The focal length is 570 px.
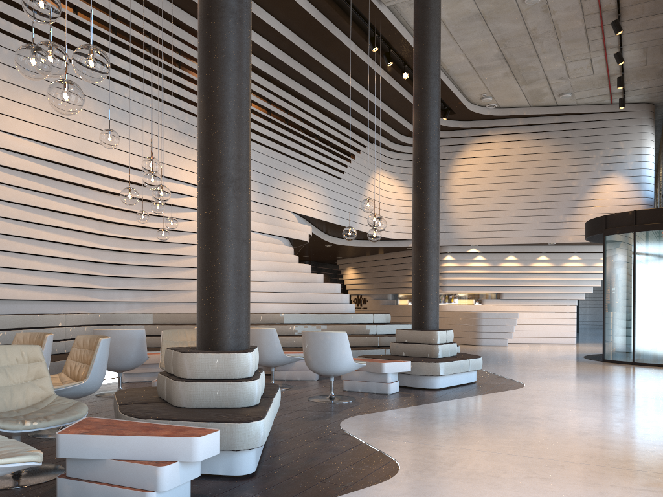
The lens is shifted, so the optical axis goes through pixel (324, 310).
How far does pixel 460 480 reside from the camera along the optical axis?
10.9 ft

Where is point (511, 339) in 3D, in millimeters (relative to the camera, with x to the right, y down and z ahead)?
(5333, 833, 16285)

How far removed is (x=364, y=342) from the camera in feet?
30.0

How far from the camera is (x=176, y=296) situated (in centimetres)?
887

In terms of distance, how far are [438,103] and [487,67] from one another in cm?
531

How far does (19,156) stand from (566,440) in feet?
20.4

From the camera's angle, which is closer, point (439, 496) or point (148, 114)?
point (439, 496)

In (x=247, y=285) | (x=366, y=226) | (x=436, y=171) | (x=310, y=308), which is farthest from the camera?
(x=366, y=226)

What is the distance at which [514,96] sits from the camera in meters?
13.8

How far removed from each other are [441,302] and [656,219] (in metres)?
7.35

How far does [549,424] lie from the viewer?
4972mm

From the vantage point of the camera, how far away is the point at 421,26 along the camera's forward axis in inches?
306

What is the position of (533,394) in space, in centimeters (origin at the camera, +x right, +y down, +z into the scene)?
(245, 99, 669)

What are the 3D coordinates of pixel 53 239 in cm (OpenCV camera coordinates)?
(-332, -87, 699)

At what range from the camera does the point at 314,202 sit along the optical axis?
12.0m

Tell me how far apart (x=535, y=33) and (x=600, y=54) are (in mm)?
1833

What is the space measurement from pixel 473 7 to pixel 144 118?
233 inches

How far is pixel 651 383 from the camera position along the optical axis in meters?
7.73

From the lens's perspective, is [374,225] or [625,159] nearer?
[374,225]

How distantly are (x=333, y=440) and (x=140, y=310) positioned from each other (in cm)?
536

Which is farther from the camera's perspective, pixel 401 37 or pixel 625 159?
pixel 625 159

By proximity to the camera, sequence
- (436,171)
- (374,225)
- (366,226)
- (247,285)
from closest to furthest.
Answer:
(247,285) < (374,225) < (436,171) < (366,226)

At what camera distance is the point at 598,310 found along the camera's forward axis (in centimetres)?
2962
